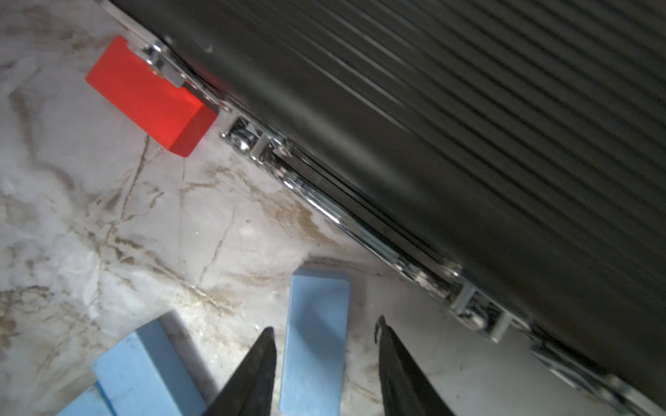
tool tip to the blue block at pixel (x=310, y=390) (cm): 3.4
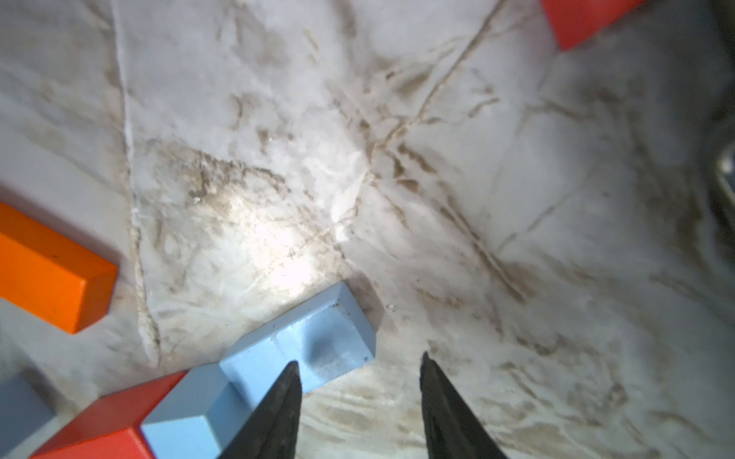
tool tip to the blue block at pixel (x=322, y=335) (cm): 2.0
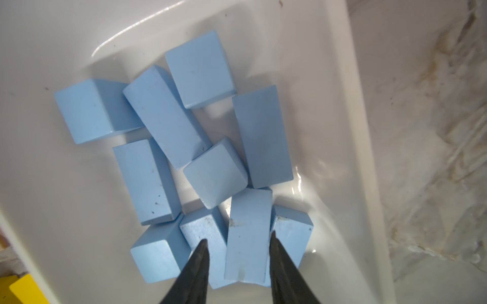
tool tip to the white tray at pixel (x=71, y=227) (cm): 10.0
